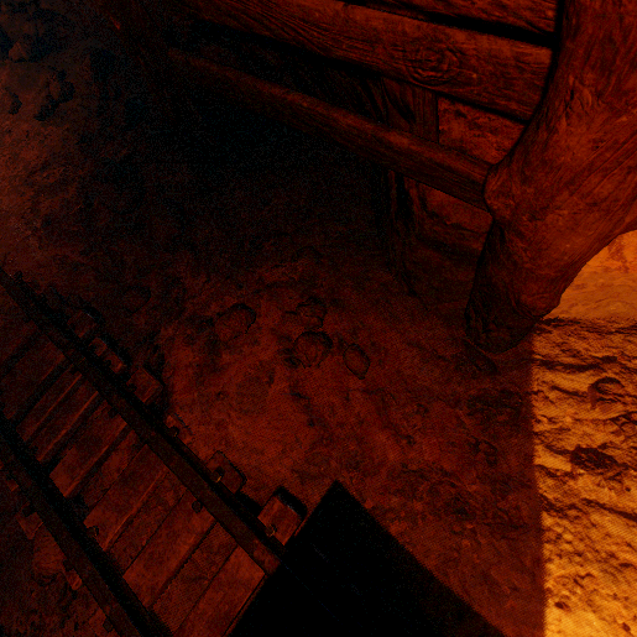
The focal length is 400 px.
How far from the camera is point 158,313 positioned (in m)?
2.97

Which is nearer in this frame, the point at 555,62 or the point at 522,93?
the point at 555,62

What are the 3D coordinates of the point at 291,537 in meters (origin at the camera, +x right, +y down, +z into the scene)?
(-0.16, 1.18, 2.24)

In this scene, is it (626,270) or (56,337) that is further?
(56,337)

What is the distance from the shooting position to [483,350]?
2.50 metres

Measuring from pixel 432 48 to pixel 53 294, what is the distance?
3.07 m

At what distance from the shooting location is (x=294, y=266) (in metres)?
2.82

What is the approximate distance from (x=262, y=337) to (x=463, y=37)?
6.25 feet

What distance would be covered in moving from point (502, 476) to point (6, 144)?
18.2 ft

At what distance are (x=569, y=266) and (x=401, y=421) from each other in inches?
52.5

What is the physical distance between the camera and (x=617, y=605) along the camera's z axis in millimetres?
1973

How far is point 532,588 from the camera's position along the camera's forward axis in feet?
6.68

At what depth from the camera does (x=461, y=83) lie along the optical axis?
4.50ft

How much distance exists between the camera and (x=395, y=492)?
2255 millimetres

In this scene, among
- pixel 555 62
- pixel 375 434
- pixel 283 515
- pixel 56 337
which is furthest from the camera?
pixel 56 337

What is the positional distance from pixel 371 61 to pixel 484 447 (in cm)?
202

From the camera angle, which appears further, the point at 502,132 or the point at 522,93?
the point at 502,132

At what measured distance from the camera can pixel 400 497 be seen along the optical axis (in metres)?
2.22

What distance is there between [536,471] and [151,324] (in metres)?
2.62

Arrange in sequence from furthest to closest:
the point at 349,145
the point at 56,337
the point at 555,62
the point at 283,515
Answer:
the point at 56,337 → the point at 283,515 → the point at 349,145 → the point at 555,62

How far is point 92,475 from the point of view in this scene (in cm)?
254

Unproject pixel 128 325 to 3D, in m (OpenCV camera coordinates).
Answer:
(-1.51, 0.05, 3.02)

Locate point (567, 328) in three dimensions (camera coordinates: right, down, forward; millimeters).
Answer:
(1424, 45, 2410)
